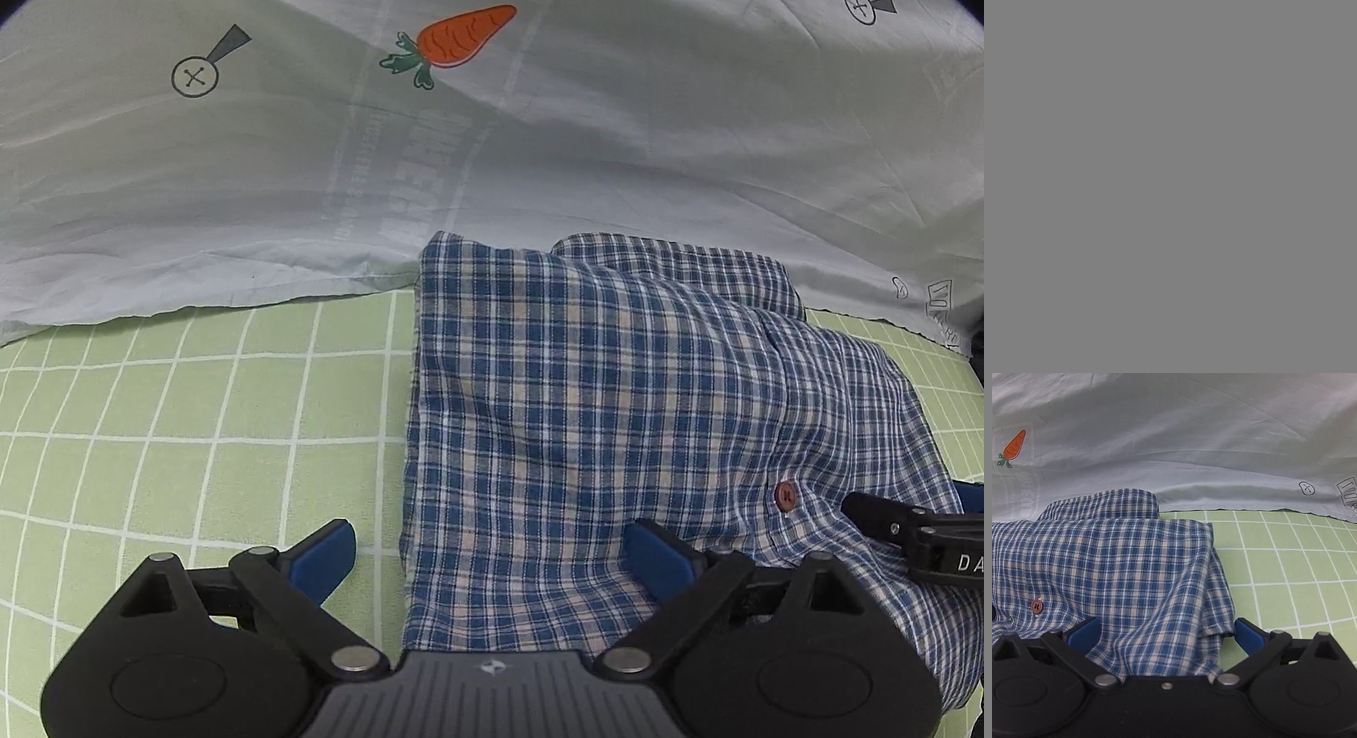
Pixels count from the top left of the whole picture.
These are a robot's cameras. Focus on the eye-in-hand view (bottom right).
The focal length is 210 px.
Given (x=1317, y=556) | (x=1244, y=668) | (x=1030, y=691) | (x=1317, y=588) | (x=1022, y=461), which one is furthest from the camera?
(x=1022, y=461)

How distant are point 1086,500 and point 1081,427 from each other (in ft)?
0.345

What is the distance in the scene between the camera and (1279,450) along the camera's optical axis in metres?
0.238

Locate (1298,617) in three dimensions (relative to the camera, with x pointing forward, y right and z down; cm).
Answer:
(16.1, 11.5, 5.5)

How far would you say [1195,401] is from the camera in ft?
0.682

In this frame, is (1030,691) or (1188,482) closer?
(1030,691)

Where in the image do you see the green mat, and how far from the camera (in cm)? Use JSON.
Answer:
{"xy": [1305, 575], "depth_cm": 19.1}

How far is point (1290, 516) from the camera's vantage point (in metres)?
0.256

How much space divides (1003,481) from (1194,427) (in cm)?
31.8

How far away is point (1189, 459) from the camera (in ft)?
0.880

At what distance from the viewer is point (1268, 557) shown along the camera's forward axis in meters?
0.210

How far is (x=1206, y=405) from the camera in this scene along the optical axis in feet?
0.693

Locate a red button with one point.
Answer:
[1037,605]

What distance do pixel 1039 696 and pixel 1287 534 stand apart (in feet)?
0.890

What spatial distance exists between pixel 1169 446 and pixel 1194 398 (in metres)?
0.075

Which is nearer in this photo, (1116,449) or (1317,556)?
(1317,556)

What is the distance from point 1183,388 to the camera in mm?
193

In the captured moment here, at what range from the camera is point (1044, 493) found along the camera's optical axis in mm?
288

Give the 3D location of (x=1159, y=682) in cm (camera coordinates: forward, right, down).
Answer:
(5.3, -0.4, 3.7)
